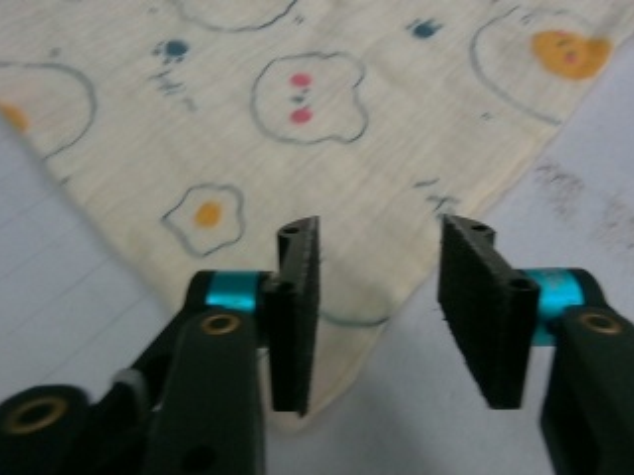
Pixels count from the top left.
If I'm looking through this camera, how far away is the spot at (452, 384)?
0.12 metres.
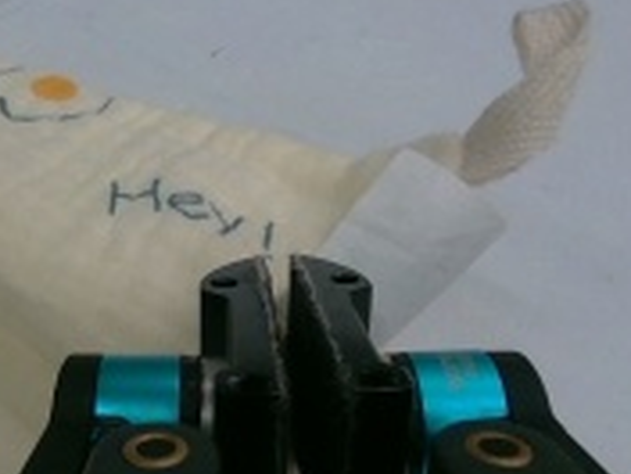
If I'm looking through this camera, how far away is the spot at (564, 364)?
0.16 metres.
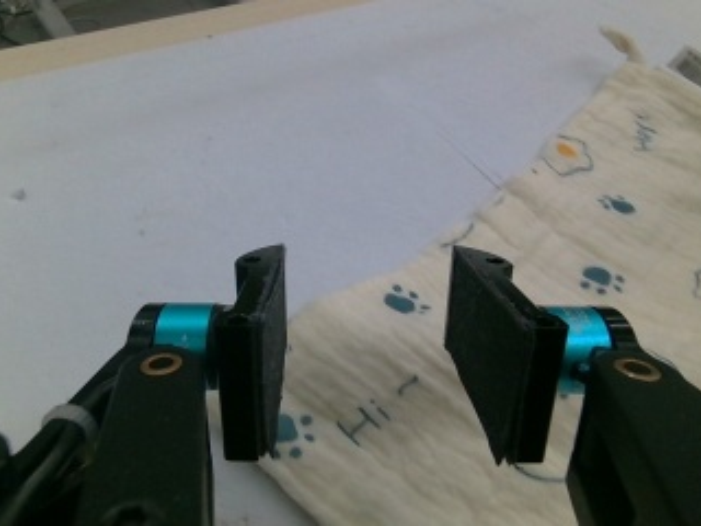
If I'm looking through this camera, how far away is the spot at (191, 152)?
0.22 metres.
